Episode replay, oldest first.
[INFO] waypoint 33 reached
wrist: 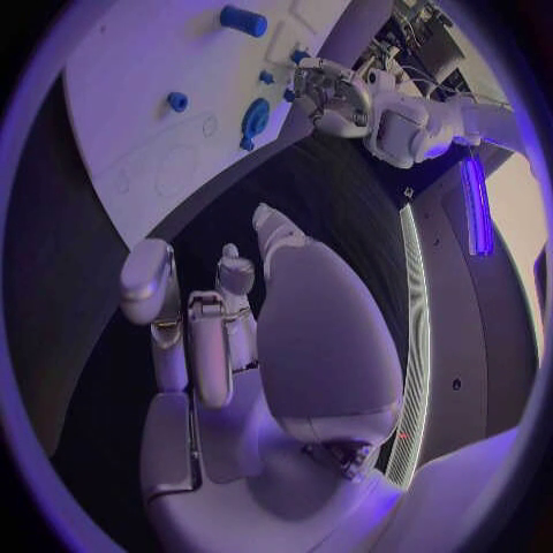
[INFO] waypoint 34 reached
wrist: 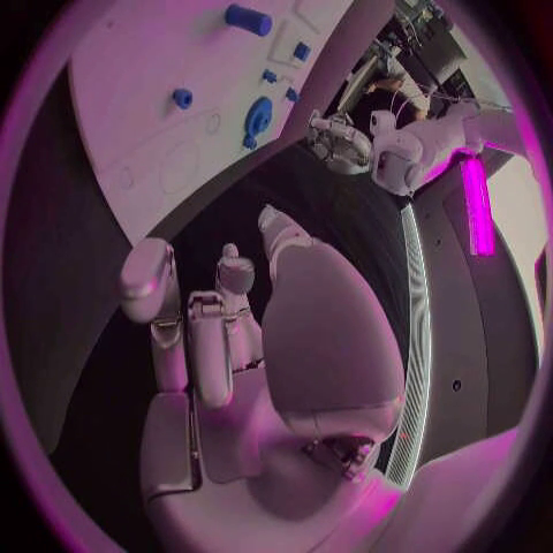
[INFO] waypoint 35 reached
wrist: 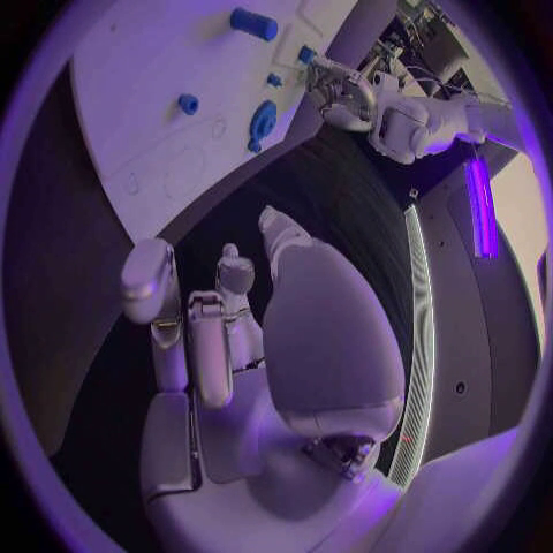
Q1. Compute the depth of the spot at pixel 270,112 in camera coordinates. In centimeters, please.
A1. 20.3 cm

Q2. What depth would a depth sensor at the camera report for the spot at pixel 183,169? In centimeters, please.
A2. 15.6 cm

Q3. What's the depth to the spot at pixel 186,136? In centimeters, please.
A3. 12.6 cm

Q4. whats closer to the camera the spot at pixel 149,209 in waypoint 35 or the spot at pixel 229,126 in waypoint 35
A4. The spot at pixel 149,209 in waypoint 35

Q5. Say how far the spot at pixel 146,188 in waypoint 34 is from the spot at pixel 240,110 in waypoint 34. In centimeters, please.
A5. 15.6 cm

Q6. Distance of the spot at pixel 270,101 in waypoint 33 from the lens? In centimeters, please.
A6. 21.7 cm

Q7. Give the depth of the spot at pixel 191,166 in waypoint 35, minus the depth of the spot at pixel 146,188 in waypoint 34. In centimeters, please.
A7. 3.6 cm

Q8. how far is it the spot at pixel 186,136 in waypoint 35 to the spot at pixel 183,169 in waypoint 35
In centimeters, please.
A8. 3.8 cm

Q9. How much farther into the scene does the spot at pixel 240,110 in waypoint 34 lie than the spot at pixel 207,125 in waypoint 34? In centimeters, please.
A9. 2.6 cm

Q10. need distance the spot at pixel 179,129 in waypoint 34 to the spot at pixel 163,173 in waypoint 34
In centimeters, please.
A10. 4.5 cm

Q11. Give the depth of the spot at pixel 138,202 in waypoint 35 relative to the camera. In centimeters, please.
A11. 12.1 cm

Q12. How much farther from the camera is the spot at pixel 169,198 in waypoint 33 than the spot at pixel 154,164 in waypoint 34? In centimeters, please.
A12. 5.8 cm

